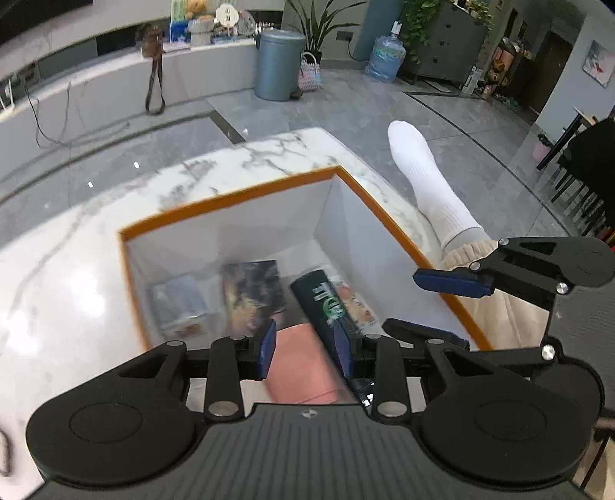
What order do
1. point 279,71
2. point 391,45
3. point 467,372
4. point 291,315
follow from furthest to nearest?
point 391,45, point 279,71, point 291,315, point 467,372

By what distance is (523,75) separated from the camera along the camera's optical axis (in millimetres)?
2926

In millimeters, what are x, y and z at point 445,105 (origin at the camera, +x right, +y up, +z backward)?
(1198, 1336, -2086)

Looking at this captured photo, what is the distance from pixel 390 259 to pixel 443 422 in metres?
0.223

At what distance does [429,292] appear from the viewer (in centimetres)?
23.5

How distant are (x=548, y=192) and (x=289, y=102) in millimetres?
2034

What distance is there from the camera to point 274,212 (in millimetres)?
286

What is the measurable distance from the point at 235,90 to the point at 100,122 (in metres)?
0.804

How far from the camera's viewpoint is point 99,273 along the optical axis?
277 mm

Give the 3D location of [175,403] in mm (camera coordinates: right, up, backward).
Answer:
(-33, -36, -58)

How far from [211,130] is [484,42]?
10.645ft

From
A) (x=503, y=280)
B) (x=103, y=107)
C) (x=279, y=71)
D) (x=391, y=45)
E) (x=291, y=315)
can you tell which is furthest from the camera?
(x=391, y=45)

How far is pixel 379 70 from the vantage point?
200.5cm

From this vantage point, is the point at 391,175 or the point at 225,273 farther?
the point at 391,175

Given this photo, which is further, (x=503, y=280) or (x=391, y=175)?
(x=391, y=175)

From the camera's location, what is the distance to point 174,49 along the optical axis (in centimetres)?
108.7

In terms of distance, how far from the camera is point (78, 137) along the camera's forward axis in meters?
1.019

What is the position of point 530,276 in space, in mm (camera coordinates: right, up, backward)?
(119, -11, -122)

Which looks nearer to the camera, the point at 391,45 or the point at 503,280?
the point at 503,280

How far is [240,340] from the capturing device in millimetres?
107

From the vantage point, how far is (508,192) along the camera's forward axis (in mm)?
1411

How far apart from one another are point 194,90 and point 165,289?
4.935ft

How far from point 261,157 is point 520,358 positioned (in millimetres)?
446
